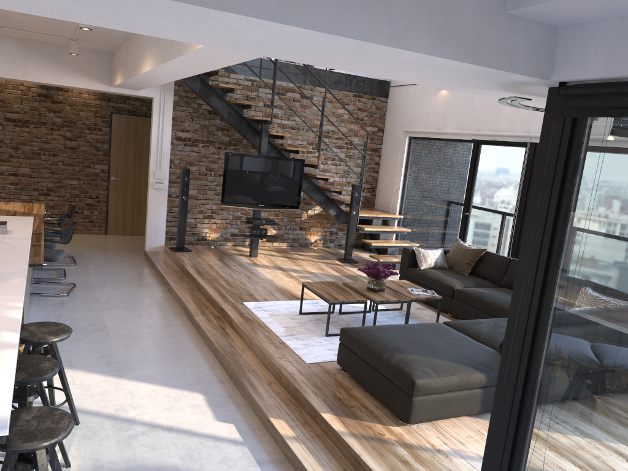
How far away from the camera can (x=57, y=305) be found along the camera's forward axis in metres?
5.71

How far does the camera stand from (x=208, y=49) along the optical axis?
3206mm

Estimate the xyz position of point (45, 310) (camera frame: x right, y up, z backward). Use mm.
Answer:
(-2726, -678, -5526)

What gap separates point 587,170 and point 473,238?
5.78 meters

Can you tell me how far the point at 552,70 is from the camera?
6.39ft

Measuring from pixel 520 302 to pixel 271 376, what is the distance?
254cm

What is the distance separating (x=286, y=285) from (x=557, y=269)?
15.8 ft

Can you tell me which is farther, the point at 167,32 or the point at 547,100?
the point at 547,100

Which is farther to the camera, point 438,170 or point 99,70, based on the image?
point 438,170

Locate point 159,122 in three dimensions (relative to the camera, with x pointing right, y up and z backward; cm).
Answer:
(-223, 175, -788)

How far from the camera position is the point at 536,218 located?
2156 millimetres

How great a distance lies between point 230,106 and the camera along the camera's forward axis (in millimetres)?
7792

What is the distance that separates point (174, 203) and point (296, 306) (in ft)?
10.9

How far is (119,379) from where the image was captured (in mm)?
4212

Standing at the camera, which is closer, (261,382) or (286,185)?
(261,382)

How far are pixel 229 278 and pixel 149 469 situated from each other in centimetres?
374

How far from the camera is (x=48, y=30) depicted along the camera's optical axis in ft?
19.9

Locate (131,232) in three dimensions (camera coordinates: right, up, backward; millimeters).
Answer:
(-3270, 210, -9745)

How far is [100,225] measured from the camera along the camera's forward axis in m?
9.50

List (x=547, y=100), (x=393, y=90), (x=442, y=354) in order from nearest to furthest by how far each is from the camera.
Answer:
1. (x=547, y=100)
2. (x=442, y=354)
3. (x=393, y=90)

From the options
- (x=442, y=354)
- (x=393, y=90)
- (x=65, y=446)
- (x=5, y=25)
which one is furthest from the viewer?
(x=393, y=90)

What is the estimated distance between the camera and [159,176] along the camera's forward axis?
8022mm

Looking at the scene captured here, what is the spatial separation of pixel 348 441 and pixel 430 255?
3843 mm
